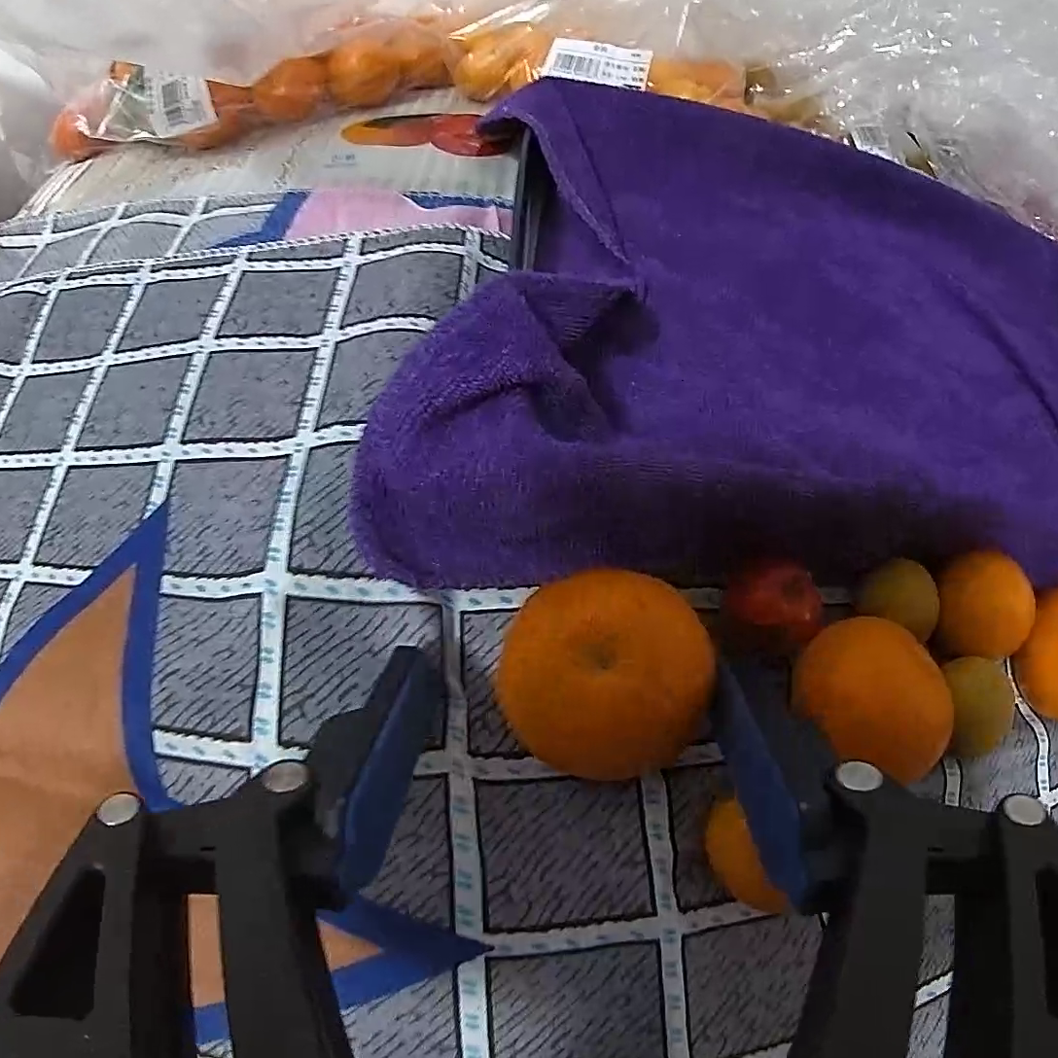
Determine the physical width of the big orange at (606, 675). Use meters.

0.039

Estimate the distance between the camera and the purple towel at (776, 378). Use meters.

0.176

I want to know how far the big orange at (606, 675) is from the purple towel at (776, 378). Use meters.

0.118

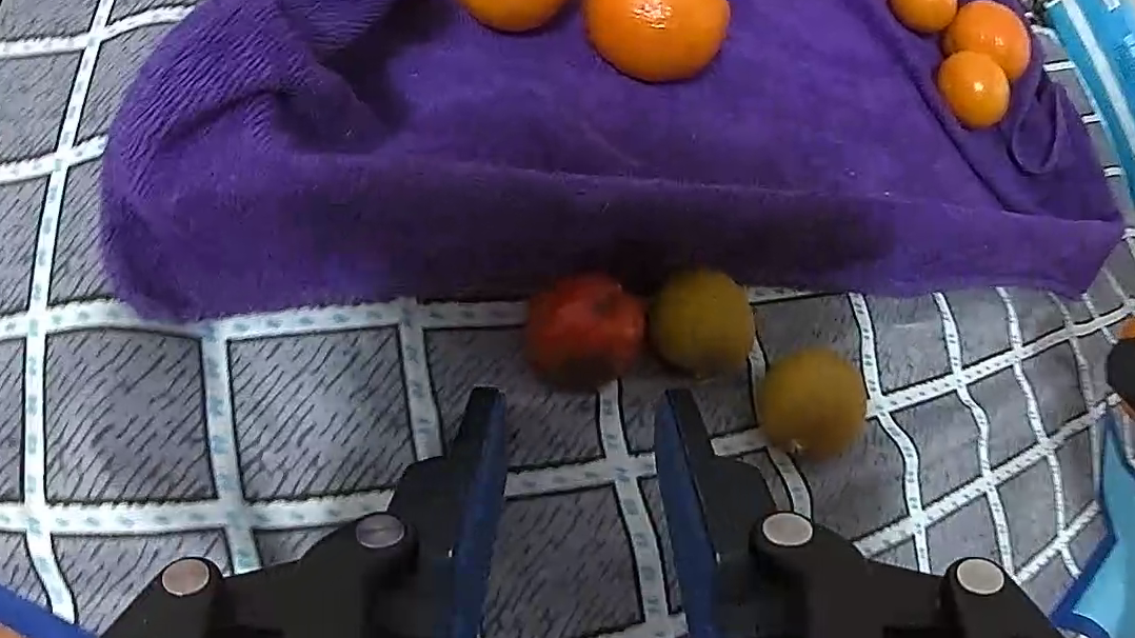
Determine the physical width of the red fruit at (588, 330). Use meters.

0.025

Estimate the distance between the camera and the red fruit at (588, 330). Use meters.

0.125

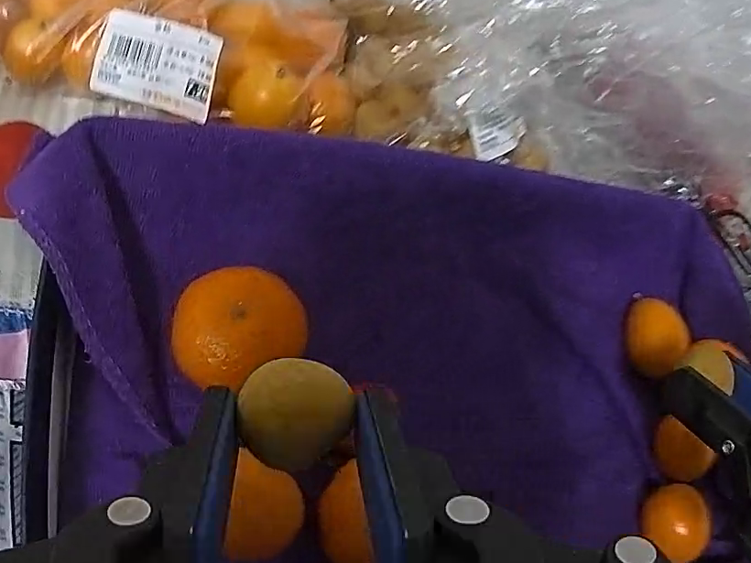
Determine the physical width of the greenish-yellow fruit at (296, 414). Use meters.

0.024

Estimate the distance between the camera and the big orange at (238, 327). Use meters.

0.160

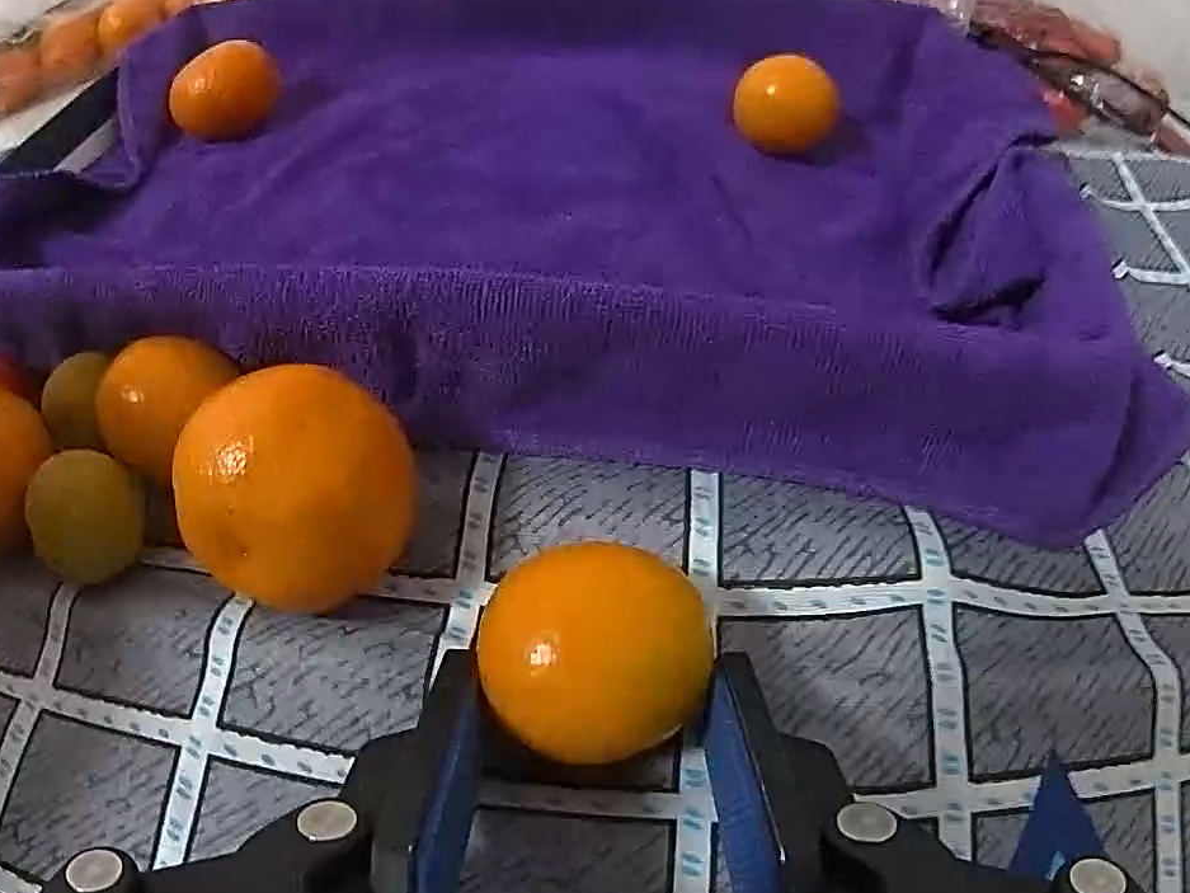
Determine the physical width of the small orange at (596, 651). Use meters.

0.034

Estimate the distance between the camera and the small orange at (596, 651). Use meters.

0.100

